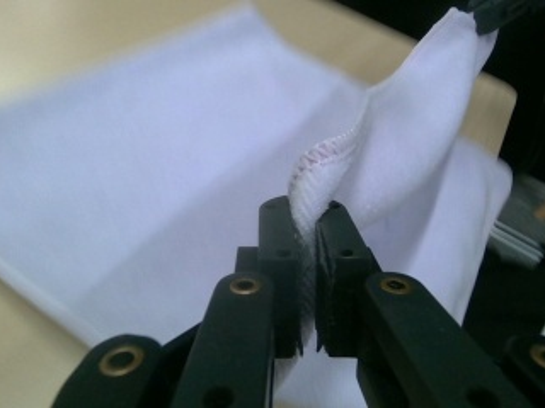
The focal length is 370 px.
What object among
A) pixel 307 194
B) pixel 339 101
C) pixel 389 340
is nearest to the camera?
pixel 389 340

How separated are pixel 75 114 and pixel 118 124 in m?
0.032

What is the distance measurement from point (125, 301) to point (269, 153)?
0.155m

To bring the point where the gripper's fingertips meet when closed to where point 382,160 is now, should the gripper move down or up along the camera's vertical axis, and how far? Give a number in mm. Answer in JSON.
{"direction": "up", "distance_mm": 27}

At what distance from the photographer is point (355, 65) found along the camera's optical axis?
43.2cm

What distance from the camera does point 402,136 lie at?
17.7 centimetres

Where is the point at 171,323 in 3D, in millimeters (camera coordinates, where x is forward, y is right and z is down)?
(194, -54, 63)

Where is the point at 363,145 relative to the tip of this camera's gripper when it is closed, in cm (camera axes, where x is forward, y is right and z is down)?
(5.1, 3.3, -3.3)

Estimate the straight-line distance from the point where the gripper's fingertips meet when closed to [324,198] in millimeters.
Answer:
13

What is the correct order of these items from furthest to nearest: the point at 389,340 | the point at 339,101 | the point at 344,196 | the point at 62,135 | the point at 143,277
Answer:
the point at 339,101 → the point at 62,135 → the point at 143,277 → the point at 344,196 → the point at 389,340

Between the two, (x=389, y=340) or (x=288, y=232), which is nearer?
(x=389, y=340)

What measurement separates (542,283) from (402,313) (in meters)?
0.320

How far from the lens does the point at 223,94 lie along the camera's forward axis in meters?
0.329

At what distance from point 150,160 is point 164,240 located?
2.61 inches

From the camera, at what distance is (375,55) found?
46.4 centimetres

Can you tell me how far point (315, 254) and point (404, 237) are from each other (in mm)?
197

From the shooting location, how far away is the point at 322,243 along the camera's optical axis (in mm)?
87

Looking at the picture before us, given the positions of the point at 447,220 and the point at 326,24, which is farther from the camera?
the point at 326,24

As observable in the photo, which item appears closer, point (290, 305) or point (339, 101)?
point (290, 305)

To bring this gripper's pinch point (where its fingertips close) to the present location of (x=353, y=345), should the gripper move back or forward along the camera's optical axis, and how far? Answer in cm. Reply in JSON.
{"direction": "back", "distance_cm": 3.5}

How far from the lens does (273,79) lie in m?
0.365

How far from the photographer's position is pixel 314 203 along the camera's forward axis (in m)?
0.109

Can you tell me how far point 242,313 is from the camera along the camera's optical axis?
0.207 feet

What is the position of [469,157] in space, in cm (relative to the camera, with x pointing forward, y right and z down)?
(35.6, 18.8, -4.5)

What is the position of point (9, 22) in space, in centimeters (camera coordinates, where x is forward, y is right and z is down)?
(32.5, -23.7, -16.4)

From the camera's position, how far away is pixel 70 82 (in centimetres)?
29.2

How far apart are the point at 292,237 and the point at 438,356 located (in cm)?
4.2
